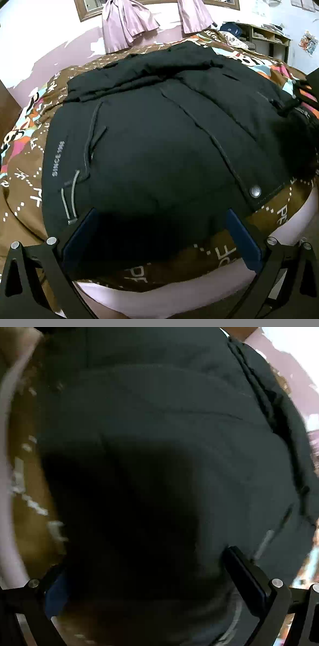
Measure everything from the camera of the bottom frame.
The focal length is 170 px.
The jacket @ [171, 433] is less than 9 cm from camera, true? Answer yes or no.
No

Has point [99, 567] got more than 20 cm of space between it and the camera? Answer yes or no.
No

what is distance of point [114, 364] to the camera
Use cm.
Roughly 11.9 cm

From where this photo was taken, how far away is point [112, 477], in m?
Roughly 0.096 m

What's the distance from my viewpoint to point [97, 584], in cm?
Roughly 8.0 cm

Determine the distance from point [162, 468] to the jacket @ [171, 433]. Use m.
Roughly 0.031 m

